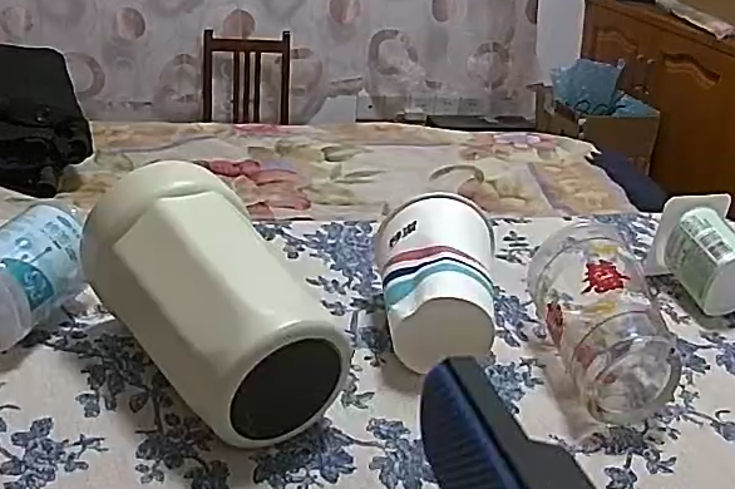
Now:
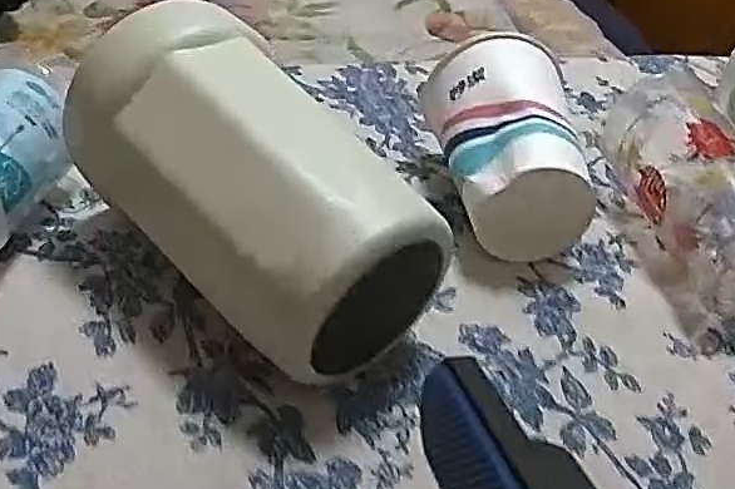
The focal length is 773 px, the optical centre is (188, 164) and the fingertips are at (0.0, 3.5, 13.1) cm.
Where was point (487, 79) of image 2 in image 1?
[417, 230]
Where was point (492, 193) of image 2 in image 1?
[404, 318]
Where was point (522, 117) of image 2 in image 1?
[436, 259]
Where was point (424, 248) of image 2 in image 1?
[317, 345]
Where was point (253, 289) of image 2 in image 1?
[192, 369]
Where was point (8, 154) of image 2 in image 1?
[37, 267]
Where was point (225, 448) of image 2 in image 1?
[165, 483]
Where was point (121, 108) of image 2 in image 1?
[119, 238]
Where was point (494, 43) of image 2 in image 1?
[429, 202]
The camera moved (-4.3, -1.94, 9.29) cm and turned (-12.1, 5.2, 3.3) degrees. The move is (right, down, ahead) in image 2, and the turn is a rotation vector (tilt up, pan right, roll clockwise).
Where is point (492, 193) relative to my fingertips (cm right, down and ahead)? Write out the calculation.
Same point in image 1: (404, 318)
Lens distortion: significant, but it mostly cancels in the depth
Corrected for the turn = (404, 318) rotated by (12.1, -5.2, -3.3) degrees = (330, 141)
Parallax in x = 330 − 492 = -162 px
Pixels from centre = 330 − 188 = 142 px
Depth = (focal length × move right − pixels from centre × move ahead) ÷ parallax = (773 × (-4.3) − 142 × 9.29) ÷ (-162) = (-3323.9 − 1319.18) ÷ (-162) = -4643.08 ÷ (-162) = 28.7 cm
Right of the camera ≈ 11.9 cm
Down from the camera ≈ 1.2 cm
Offset = (right, down, depth) − fingertips = (11.9, 1.2, 28.7) − (0.0, 3.5, 13.1) = (11.9, -2.3, 15.6) cm
If I closed now, would that point be between the fingertips? no
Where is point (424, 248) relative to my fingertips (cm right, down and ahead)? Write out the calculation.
Same point in image 1: (317, 345)
Lens distortion: small
Corrected for the turn = (317, 345) rotated by (12.1, -5.2, -3.3) degrees = (248, 172)
Parallax in x = 248 − 424 = -176 px
Pixels from centre = 248 − 188 = 60 px
Depth = (focal length × move right − pixels from centre × move ahead) ÷ parallax = (773 × (-4.3) − 60 × 9.29) ÷ (-176) = (-3323.9 − 557.4) ÷ (-176) = -3881.3 ÷ (-176) = 22.1 cm
Right of the camera ≈ 7.0 cm
Down from the camera ≈ 2.5 cm
Offset = (right, down, depth) − fingertips = (7.0, 2.5, 22.1) − (0.0, 3.5, 13.1) = (7.0, -1.0, 9.0) cm
If I closed now, would that point be between the fingertips? no
